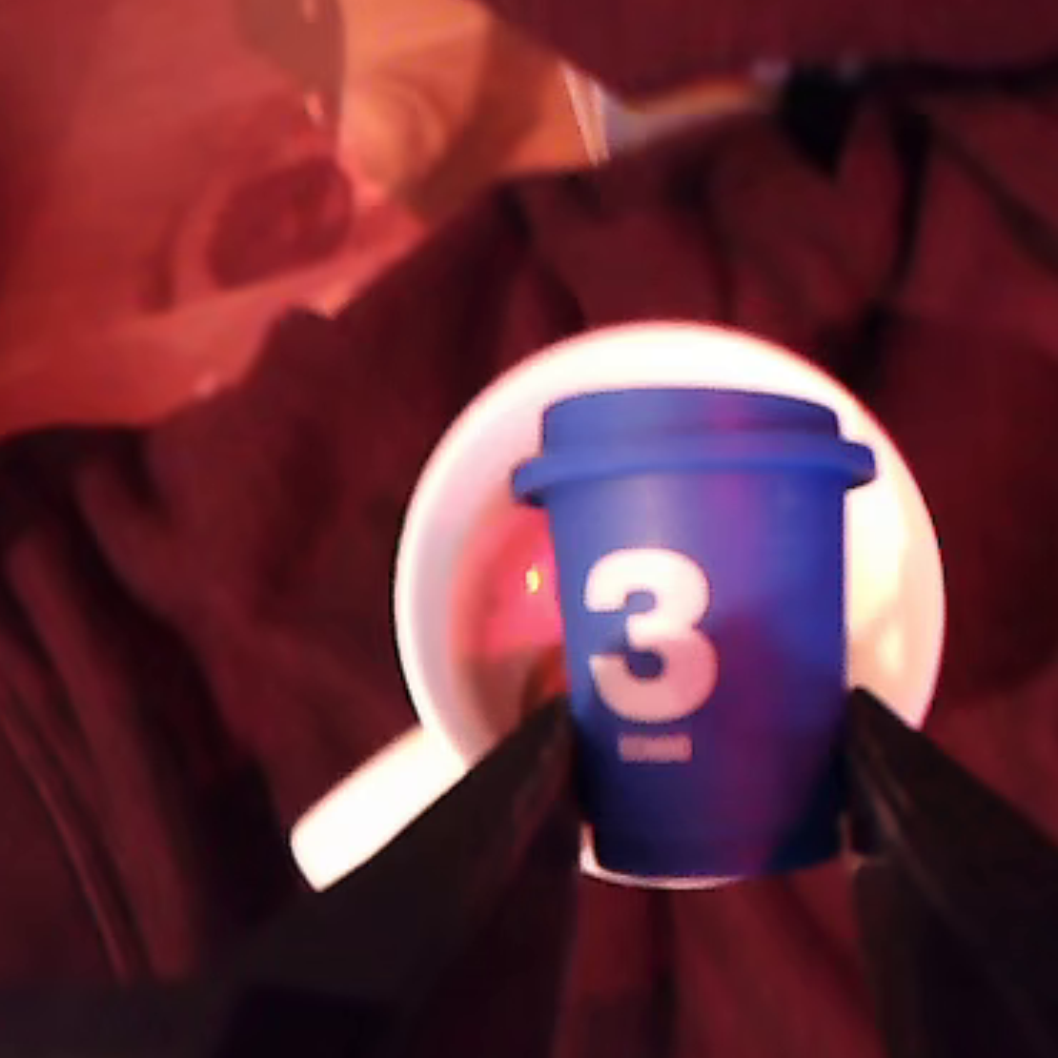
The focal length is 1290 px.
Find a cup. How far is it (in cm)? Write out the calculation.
Location: (693, 498)
Opposite edges: (694, 390), (694, 876)
Apparent size = 876 - 390 = 486 px
True size ~ 4.2 cm
Depth = focal length * true size / apparent size = 1290 * 4.2 / 486 = 11.1 cm
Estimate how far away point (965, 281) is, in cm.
27.4
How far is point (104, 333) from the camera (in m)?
0.291
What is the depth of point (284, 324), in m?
0.255
